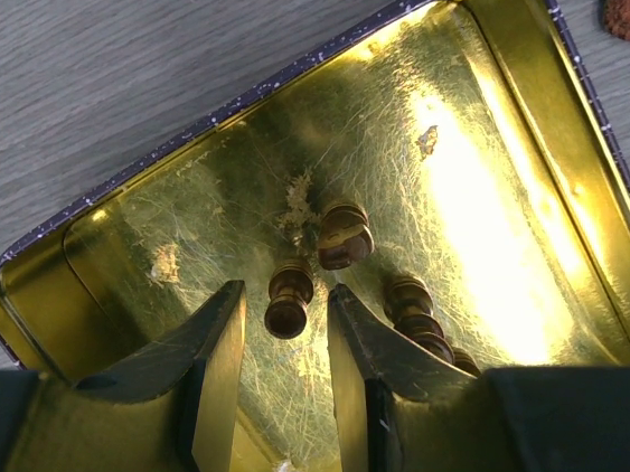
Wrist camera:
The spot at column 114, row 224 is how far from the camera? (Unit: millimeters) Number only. 178
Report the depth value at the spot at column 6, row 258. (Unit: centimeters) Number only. 12.7
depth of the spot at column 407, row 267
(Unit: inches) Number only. 7.1
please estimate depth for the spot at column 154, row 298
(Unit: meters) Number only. 0.186
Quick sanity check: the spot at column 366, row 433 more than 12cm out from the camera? No
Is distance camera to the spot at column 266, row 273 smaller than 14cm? No
